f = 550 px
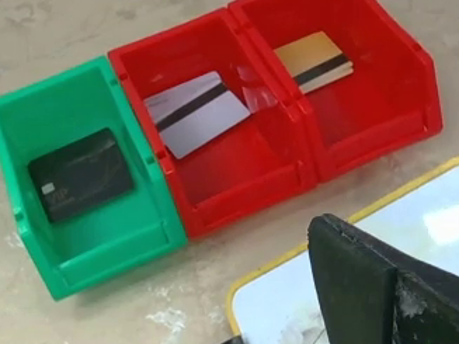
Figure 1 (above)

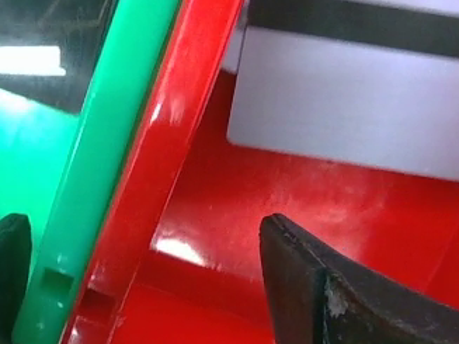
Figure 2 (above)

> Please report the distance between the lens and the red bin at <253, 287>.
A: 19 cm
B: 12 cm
A: 19 cm
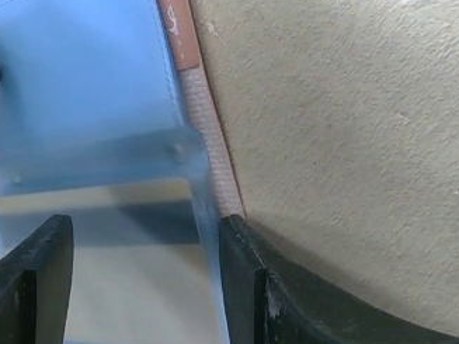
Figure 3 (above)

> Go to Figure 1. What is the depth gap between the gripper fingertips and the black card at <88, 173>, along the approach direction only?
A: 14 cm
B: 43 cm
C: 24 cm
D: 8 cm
C: 24 cm
